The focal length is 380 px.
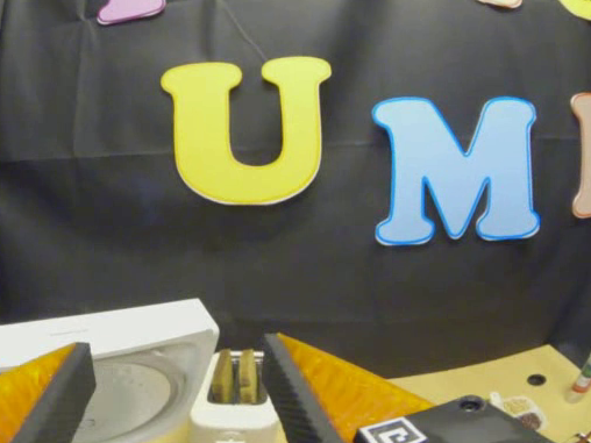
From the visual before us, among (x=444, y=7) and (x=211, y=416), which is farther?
(x=444, y=7)

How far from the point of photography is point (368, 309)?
0.775 metres

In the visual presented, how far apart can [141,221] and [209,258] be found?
6.98 inches

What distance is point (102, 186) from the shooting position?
74.3 centimetres

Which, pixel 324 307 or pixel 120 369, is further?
pixel 324 307

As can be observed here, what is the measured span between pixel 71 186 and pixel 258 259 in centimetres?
47.5

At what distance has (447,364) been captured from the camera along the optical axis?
2.593 feet

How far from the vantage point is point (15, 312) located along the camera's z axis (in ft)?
2.589

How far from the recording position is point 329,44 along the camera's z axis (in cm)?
71.3

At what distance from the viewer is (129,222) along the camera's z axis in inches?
29.61

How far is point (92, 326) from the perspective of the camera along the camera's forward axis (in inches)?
10.65

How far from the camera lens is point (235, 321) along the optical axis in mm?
781

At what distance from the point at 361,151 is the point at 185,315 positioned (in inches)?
20.68

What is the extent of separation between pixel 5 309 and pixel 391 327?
39.87 inches

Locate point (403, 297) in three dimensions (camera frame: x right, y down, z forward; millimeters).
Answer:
(239, 182, 765)

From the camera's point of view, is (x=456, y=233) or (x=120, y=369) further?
(x=456, y=233)

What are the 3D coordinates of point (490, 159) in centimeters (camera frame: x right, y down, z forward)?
(41.2, -12.2, 68.1)

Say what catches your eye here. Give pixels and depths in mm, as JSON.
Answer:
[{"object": "white toaster", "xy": [235, 429], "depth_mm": 457}]
